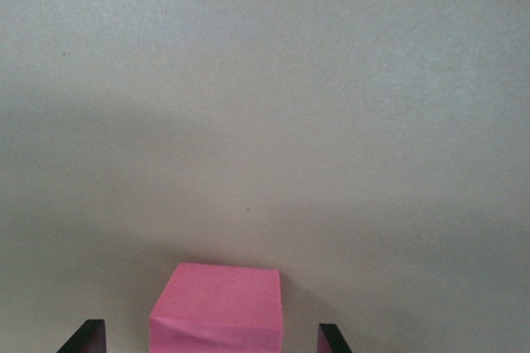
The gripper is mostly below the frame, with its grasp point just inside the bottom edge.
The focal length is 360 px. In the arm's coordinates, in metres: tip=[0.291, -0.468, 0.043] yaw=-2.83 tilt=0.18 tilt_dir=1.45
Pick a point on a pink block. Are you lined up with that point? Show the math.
Pink block: at (216, 314)
Going straight down, the gripper lands at: (212, 340)
Offset right in the image ≈ 0.003 m
Offset up in the image ≈ 0.013 m
Image right, in the arm's axes = (cos(yaw), sin(yaw)) = (cos(-2.83), sin(-2.83)) = (-0.952, -0.307)
Image up, in the arm's axes = (-sin(yaw), cos(yaw)) = (0.307, -0.952)
Move = offset right · image right + offset up · image up = 0.003 · (-0.952, -0.307) + 0.013 · (0.307, -0.952) = (0.001, -0.013) m
New position = tip + move = (0.291, -0.468) + (0.001, -0.013) = (0.292, -0.481) m
Length of the move = √(0.001² + (-0.013)²) = 0.013 m
Lined up (within 0.02 m)? 0.013 < 0.02, so yes
